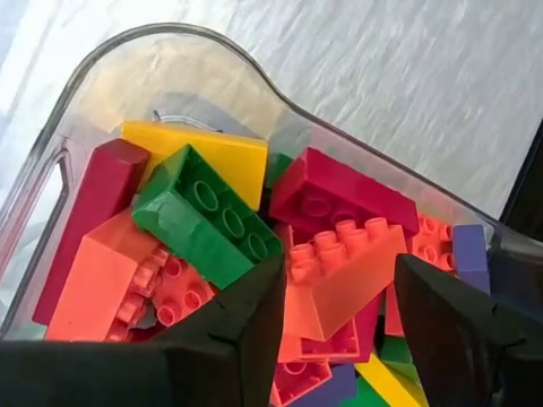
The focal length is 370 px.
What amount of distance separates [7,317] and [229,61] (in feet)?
0.578

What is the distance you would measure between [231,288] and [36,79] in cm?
16.4

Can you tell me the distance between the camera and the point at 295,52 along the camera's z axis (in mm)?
218

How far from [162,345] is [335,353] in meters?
0.133

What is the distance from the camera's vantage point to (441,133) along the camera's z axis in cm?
25.8

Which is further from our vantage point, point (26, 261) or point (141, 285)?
point (26, 261)

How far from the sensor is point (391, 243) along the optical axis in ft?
0.490

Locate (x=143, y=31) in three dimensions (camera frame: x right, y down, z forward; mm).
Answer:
(-66, -89, 192)

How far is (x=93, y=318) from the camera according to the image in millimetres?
130

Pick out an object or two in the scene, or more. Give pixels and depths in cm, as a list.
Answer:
- orange brick [339, 277]: 13.1 cm

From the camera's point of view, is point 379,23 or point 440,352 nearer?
point 440,352

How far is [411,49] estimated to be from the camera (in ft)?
0.791

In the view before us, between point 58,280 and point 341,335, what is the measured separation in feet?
0.380

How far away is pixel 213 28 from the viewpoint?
0.663 feet

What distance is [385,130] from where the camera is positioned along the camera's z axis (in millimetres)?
243

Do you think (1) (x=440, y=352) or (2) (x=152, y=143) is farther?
(2) (x=152, y=143)

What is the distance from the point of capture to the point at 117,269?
4.85 inches

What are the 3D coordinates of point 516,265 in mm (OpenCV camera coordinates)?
(138, 35, 196)
